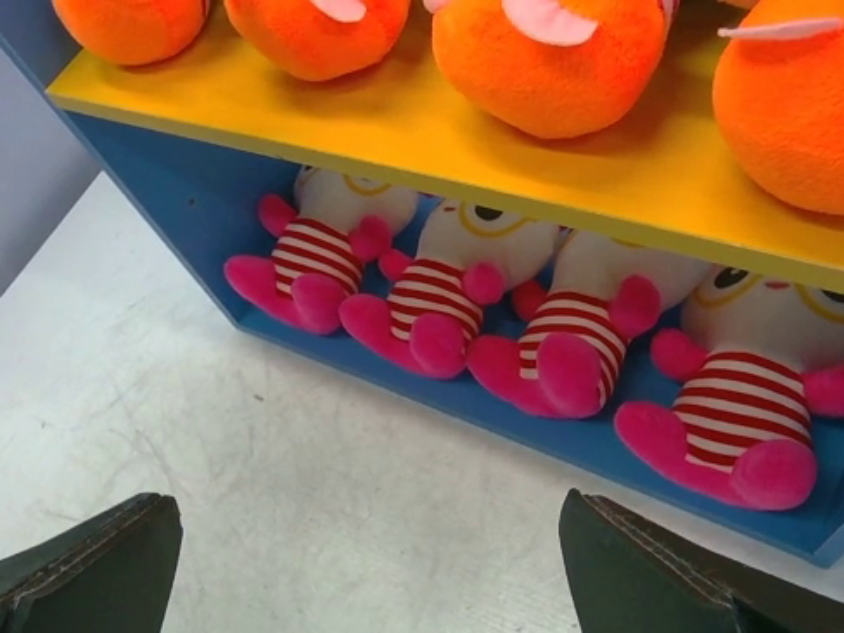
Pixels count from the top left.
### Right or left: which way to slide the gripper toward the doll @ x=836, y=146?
right

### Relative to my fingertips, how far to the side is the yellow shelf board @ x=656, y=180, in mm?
109 millimeters to the right

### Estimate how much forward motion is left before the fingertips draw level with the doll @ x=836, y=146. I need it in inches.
~3.8 inches

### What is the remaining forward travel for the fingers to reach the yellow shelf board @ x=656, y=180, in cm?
~14.6 centimeters

